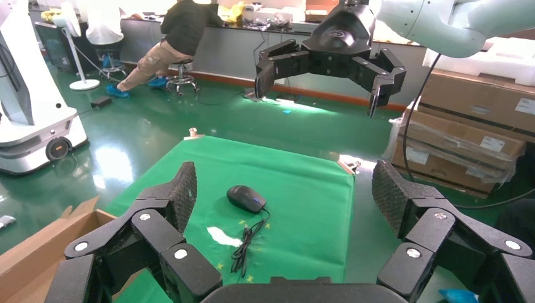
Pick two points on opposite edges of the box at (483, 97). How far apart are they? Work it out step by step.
Actual span ≈ 30.2 cm
Edge pixels: (475, 126), (490, 75)
Span in pixels = sqrt((490 - 475)^2 + (126 - 75)^2) = 53 px
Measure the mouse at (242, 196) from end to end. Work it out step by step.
Actual span ≈ 10.1 cm
Edge pixels: (228, 189), (263, 207)
Span in pixels = sqrt((263 - 228)^2 + (207 - 189)^2) = 39 px
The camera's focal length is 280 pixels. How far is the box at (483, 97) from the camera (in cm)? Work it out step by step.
Depth = focal length * actual span / span in pixels = 280 * 30.2 / 53 = 159.5 cm
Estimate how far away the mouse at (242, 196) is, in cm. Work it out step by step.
Depth = focal length * actual span / span in pixels = 280 * 10.1 / 39 = 72.5 cm
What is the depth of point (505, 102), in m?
1.511
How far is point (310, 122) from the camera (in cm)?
282.4
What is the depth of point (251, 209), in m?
0.672
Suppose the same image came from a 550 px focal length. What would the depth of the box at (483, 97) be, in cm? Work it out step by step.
Depth = focal length * actual span / span in pixels = 550 * 30.2 / 53 = 313.4 cm
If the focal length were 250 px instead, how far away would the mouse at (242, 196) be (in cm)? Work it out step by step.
Depth = focal length * actual span / span in pixels = 250 * 10.1 / 39 = 64.7 cm
